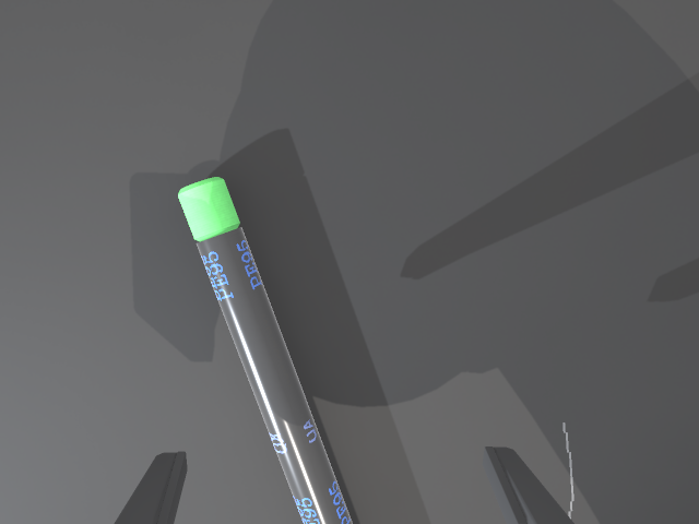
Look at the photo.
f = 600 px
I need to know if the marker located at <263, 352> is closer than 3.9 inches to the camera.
No
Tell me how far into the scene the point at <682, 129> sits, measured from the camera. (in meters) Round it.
~0.14 meters
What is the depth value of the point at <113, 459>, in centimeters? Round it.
~15 centimeters
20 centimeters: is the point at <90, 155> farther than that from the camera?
No
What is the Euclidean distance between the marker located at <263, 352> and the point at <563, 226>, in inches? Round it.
~3 inches
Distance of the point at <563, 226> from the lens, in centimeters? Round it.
~15 centimeters
